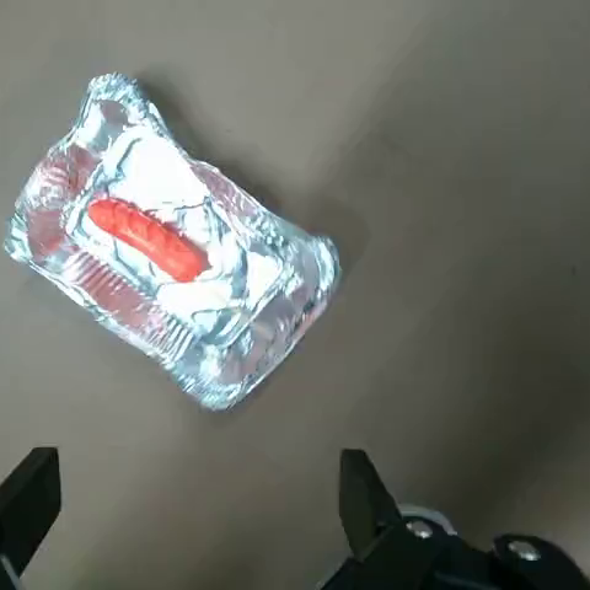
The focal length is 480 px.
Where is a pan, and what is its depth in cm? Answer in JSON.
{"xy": [239, 326], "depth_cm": 39.0}
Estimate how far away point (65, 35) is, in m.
0.357
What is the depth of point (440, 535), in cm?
9.4
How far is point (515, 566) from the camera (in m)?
0.085
